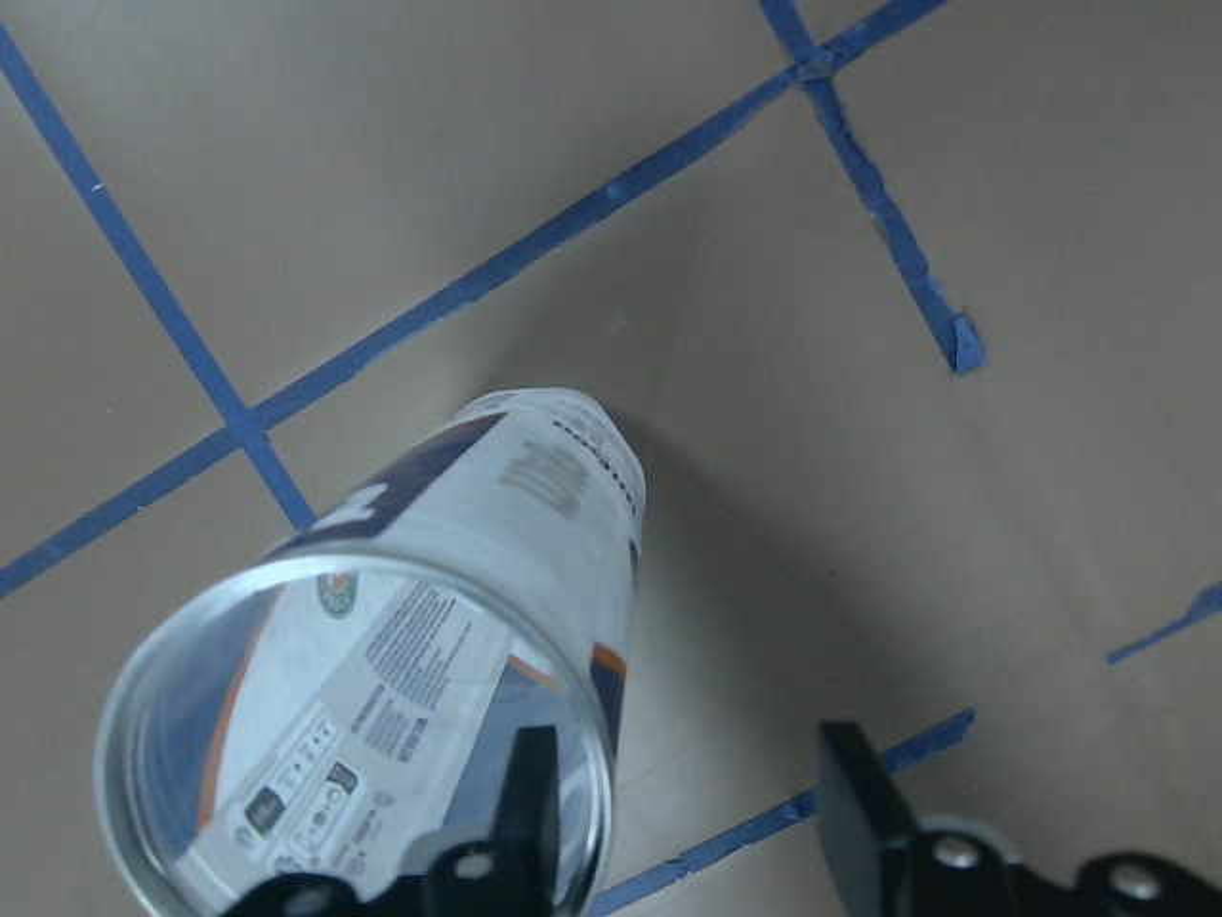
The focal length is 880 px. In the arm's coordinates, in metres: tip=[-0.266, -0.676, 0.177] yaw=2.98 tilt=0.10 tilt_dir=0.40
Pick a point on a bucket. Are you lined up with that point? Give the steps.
Bucket: pixel (319, 717)
Where the gripper would land: (688, 538)
Error right in the picture ≈ -0.079 m
Error up in the picture ≈ -0.003 m
Picture right, in the arm's axes = (cos(yaw), sin(yaw)) = (cos(2.98), sin(2.98)) = (-0.987, 0.161)
Picture up, in the arm's axes = (-sin(yaw), cos(yaw)) = (-0.161, -0.987)
Move = error right * picture right + error up * picture up = -0.079 * (-0.987, 0.161) + (-0.003) * (-0.161, -0.987) = (0.078, -0.010) m
New position = tip + move = (-0.266, -0.676) + (0.078, -0.010) = (-0.188, -0.686) m
Length of the move = sqrt(0.078^2 + (-0.010)^2) = 0.079 m
Lined up (within 0.02 m)? 0.079 >= 0.02, so no
